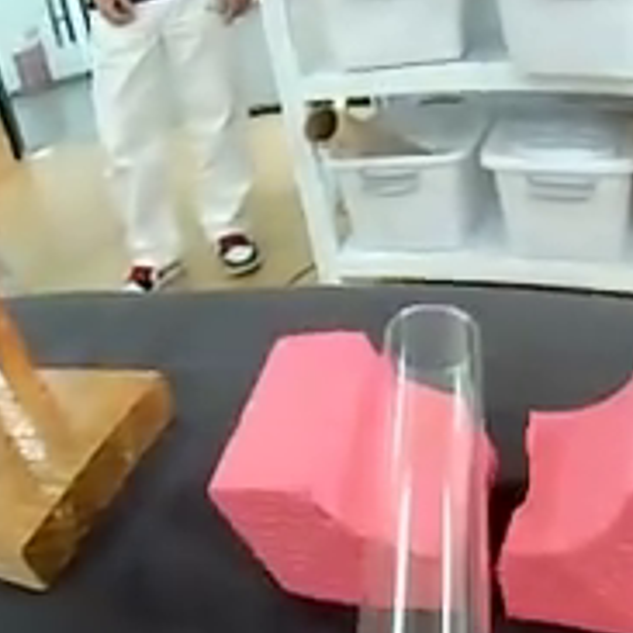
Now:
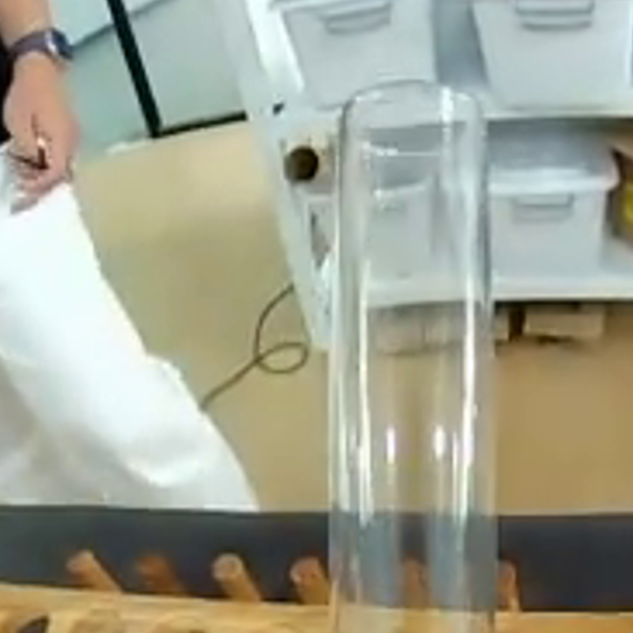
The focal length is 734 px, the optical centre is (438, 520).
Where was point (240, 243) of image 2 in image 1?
[286, 218]
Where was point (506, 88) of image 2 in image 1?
[524, 55]
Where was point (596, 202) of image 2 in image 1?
[620, 187]
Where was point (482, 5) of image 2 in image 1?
out of view
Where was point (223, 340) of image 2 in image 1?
hidden
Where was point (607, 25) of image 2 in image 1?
out of view
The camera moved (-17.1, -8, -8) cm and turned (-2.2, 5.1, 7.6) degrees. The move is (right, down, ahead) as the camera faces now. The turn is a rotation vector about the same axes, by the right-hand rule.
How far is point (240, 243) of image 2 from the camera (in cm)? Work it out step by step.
Match in image 1: (286, 218)
Lens distortion: too large to triangulate
Depth by eye ≈ 212.1 cm
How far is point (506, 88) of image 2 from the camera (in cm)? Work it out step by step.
Match in image 1: (524, 55)
Lens distortion: too large to triangulate
Depth by eye ≈ 107.7 cm
